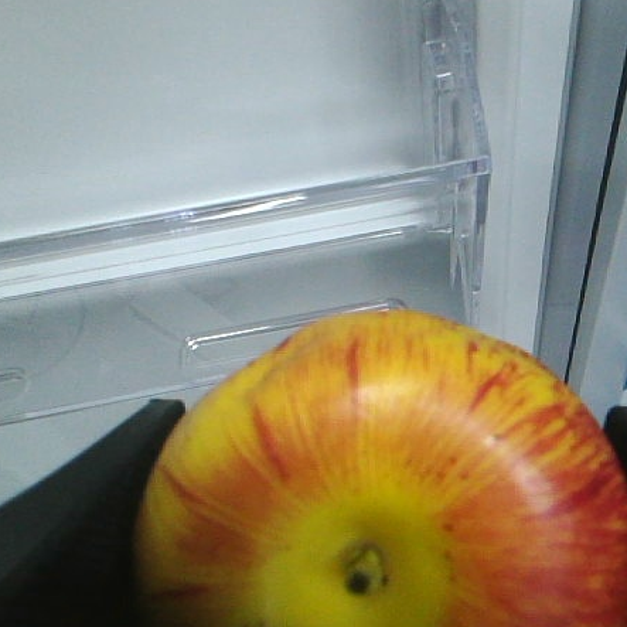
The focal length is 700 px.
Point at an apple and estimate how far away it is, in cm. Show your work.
Position in the image: (415, 443)
Endpoints: (152, 475), (623, 475)
Size in pixels = 623 − 152 = 471 px
True size ≈ 6.3 cm
Distance = focal length × true size ÷ size in pixels = 700 × 6.3 ÷ 471 = 9.4 cm
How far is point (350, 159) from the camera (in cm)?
27.5
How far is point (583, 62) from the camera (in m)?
0.28
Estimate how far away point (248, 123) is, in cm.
25.4
